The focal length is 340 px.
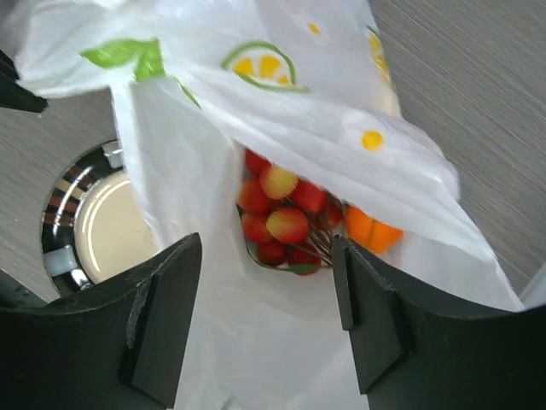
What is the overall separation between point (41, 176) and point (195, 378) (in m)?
0.302

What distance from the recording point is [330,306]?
40.3 cm

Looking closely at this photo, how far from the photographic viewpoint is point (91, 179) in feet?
1.220

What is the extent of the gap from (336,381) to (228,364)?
0.135 m

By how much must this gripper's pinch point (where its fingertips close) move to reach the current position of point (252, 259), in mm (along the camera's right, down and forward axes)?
(-22, 44, 231)

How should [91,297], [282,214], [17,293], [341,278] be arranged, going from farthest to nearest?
[17,293]
[282,214]
[341,278]
[91,297]

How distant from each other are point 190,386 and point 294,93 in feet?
1.237

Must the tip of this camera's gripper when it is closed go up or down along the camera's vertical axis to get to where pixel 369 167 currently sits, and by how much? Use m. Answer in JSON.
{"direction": "up", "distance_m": 0.038}

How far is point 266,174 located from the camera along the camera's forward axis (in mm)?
307

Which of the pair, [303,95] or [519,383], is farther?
[303,95]

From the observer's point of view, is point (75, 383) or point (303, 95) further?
point (303, 95)

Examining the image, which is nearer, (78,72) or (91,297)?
(91,297)

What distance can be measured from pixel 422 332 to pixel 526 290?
46.2cm

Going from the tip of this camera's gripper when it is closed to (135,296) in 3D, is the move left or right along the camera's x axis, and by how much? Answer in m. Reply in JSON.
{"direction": "left", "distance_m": 0.031}

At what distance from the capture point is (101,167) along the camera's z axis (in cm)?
37.1

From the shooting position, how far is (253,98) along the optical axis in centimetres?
17.4

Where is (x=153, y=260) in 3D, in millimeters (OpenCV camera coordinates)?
(-40, 18, 111)

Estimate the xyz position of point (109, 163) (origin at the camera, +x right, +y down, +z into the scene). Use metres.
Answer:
(-0.184, -0.046, 0.371)

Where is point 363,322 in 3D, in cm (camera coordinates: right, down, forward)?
(2.9, 3.9, 11.0)

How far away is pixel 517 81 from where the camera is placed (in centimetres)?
40.1

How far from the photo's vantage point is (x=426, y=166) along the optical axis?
18.5 cm

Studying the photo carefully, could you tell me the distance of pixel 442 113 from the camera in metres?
0.400

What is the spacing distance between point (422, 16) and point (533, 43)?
0.139 m

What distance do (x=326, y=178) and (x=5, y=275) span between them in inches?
16.63

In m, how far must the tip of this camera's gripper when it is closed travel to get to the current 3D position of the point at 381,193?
0.078

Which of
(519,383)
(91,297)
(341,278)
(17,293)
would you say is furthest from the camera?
(17,293)

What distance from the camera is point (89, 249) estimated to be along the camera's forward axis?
1.246ft
